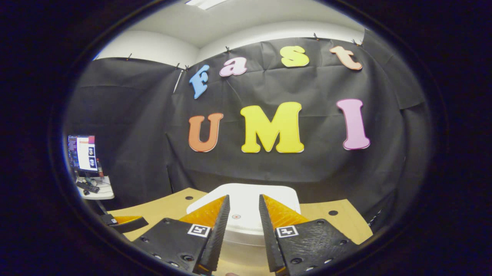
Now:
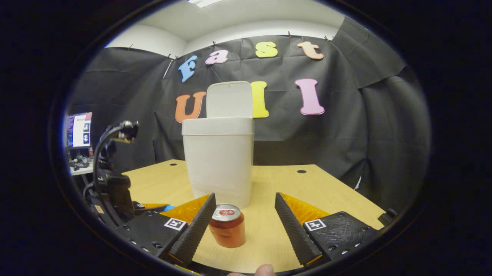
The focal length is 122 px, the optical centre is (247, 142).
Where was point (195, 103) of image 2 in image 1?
[211, 128]
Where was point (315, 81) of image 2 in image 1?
[360, 102]
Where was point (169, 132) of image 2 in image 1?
[183, 160]
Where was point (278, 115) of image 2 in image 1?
[316, 149]
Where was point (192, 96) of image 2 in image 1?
[207, 119]
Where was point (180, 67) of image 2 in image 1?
[191, 80]
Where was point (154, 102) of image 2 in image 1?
[165, 121]
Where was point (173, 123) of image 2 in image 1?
[187, 150]
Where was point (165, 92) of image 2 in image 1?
[176, 111]
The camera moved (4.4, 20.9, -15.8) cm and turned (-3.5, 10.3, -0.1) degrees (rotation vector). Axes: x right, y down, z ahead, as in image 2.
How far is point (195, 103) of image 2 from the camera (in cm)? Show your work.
Same point in image 1: (211, 128)
Lens distortion: too large to triangulate
Depth by eye ≈ 90.0 cm
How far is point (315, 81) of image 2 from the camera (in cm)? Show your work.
Same point in image 1: (360, 102)
Lens distortion: too large to triangulate
Depth by eye ≈ 64.7 cm
